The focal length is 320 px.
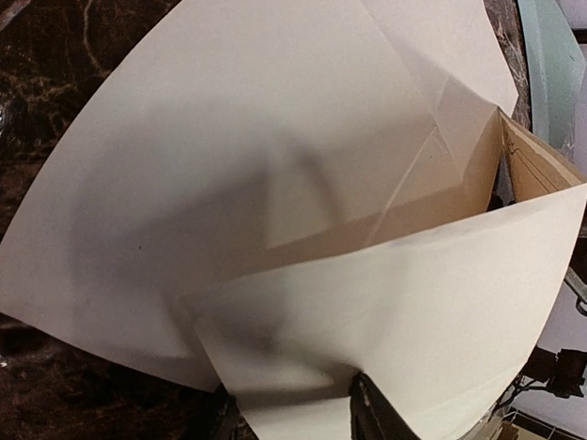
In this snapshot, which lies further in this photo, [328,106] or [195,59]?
[328,106]

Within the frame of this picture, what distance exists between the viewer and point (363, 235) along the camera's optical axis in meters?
0.116

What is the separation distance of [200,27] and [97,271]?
6.4 centimetres

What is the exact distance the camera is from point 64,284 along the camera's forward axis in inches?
2.37

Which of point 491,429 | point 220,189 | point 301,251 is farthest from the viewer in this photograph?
point 491,429

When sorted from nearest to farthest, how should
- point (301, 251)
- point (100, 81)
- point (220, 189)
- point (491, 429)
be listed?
point (100, 81), point (220, 189), point (301, 251), point (491, 429)

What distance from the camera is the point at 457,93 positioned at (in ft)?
0.469

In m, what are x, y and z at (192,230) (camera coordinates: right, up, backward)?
(-0.025, -0.003, -0.078)

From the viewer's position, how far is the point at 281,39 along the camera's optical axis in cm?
8.2

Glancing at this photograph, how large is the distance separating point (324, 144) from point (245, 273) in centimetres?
4.6

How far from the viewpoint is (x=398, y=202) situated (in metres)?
0.125

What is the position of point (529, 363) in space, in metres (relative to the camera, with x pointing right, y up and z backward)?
(0.448, -0.271, -0.455)

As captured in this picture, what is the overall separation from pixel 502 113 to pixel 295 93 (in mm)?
174

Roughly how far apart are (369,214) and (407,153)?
3.2cm

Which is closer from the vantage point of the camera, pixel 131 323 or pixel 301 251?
pixel 131 323

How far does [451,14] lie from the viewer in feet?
0.433

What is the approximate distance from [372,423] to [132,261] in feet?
0.230

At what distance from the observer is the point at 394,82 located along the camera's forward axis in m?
0.112

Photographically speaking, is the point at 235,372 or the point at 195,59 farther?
the point at 235,372

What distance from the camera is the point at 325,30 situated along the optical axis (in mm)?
90

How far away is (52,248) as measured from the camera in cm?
5.8

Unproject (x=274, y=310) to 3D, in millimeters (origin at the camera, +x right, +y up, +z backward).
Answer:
(-6, -27, -96)

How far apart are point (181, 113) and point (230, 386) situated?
0.266 ft
